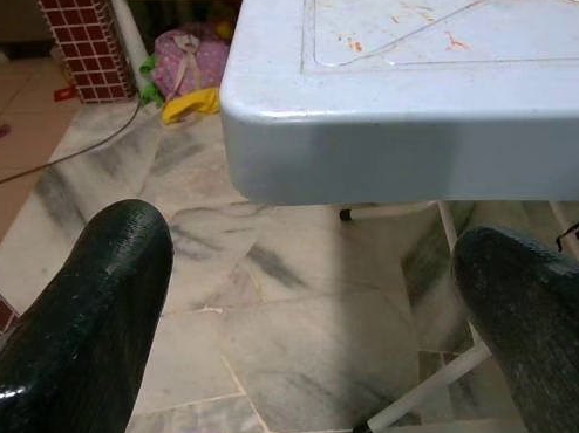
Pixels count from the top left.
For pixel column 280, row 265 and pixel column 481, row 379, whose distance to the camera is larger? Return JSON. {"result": "pixel column 280, row 265"}
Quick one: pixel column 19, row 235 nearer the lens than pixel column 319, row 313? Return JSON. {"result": false}
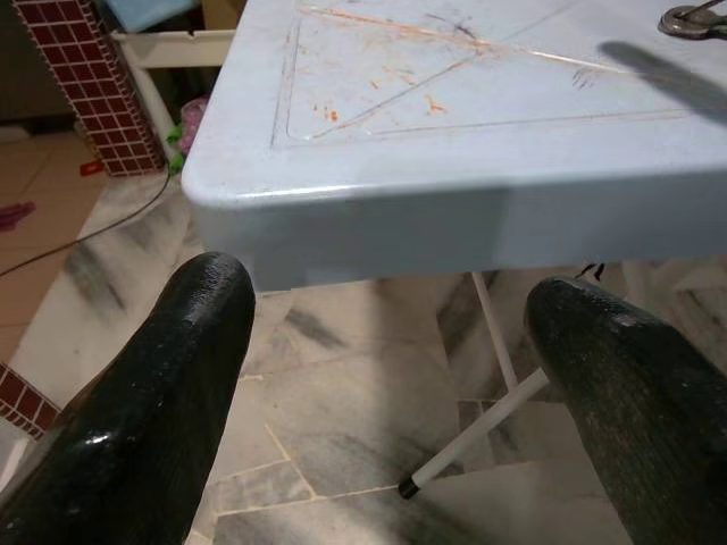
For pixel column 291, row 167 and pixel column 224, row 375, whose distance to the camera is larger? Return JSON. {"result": "pixel column 291, row 167"}
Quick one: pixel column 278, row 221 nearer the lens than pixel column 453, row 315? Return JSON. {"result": true}
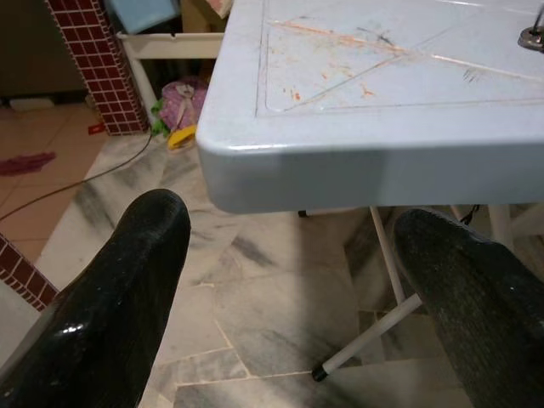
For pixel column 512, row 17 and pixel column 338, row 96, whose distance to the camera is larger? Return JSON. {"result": "pixel column 512, row 17"}
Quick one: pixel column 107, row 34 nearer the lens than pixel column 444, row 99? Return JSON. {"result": false}
